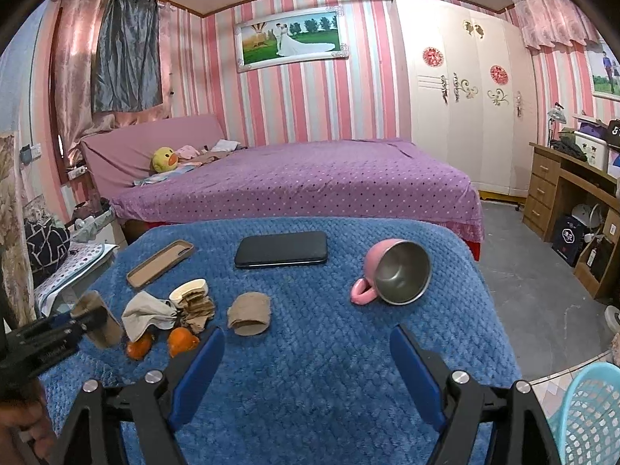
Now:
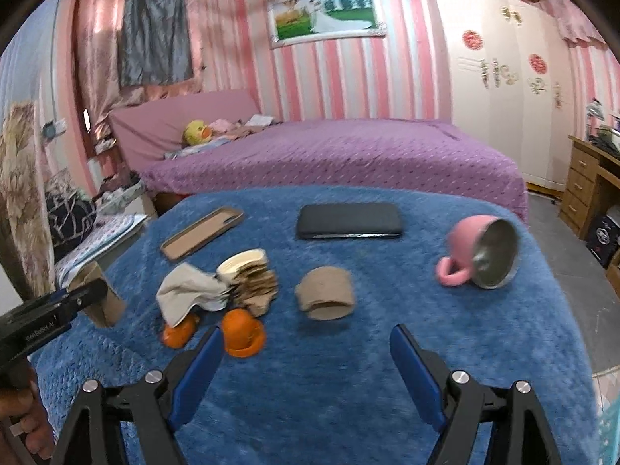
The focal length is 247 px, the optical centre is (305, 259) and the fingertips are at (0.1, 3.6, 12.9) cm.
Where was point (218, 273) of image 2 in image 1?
[169, 299]
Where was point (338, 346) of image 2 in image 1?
[255, 355]
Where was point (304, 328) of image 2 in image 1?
[231, 341]
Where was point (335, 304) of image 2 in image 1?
[254, 322]
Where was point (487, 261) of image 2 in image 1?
[402, 280]
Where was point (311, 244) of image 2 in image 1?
[247, 273]
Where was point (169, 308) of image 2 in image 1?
[130, 327]
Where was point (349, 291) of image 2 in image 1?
[268, 312]
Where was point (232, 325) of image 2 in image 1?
[176, 341]
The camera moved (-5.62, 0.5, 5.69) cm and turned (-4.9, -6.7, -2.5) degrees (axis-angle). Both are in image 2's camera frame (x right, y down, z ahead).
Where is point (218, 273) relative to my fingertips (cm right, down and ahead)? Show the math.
Same point in image 1: (169, 299)
Lens distortion: too large to triangulate
Depth ≈ 28.1 cm
Right of the camera ≈ -10.4 cm
Down from the camera ≈ 1.7 cm
From the fingertips = (right, down, depth) - fingertips = (-10.4, 1.7, 28.1) - (0.1, 3.6, 12.9) = (-10.5, -1.9, 15.2) cm
Between the fingers? no
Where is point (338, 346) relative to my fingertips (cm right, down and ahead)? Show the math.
Same point in image 1: (255, 355)
Lens distortion: too large to triangulate
Depth ≈ 20.4 cm
Right of the camera ≈ 2.8 cm
Down from the camera ≈ 7.5 cm
From the fingertips = (right, down, depth) - fingertips = (2.8, 7.5, 20.4) - (0.1, 3.6, 12.9) = (2.7, 3.9, 7.5) cm
Between the fingers? no
